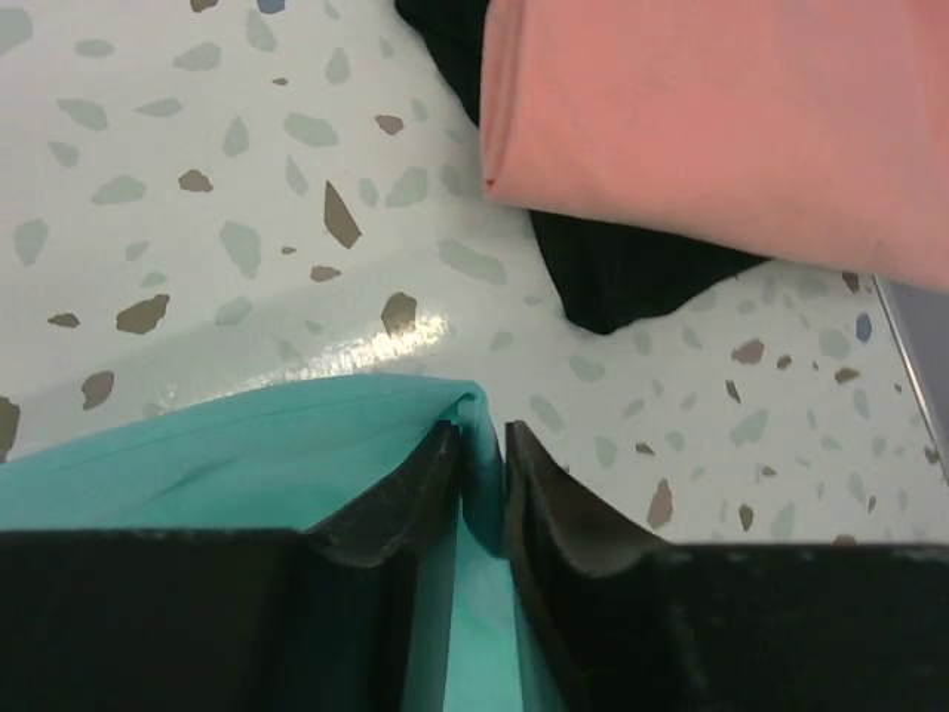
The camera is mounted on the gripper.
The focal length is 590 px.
fingertips → the cloth at [765, 126] (metres): 0.171
